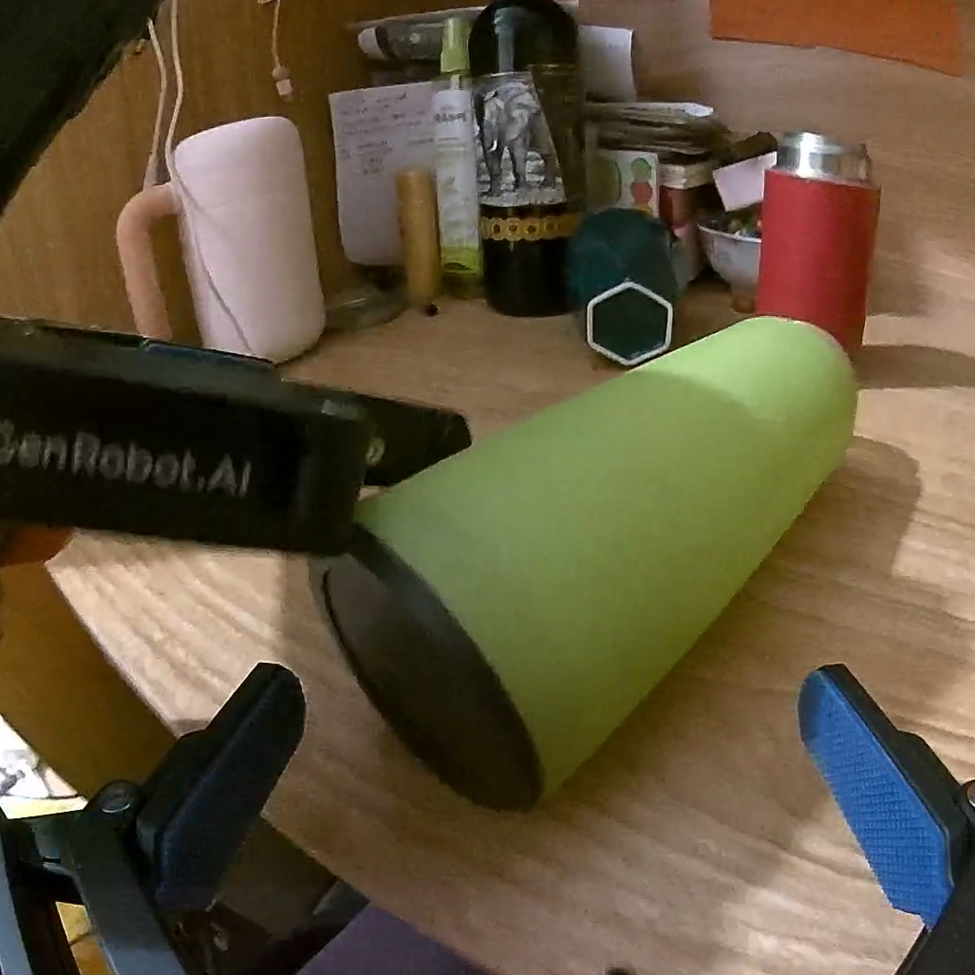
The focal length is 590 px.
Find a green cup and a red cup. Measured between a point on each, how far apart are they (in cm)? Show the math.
Green cup: pixel (515, 594), depth ≈ 8.6 cm
Red cup: pixel (822, 196), depth ≈ 21.8 cm
Gap across the image ≈ 20.1 cm
Depth gap = 21.8 − 8.6 = 13.2 cm
Total distance = √(gap across the image² + depth gap²) = √(20.1² + 13.2²) = 24.0 cm
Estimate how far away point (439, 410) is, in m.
0.13
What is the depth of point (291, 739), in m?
0.10
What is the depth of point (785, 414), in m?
0.14
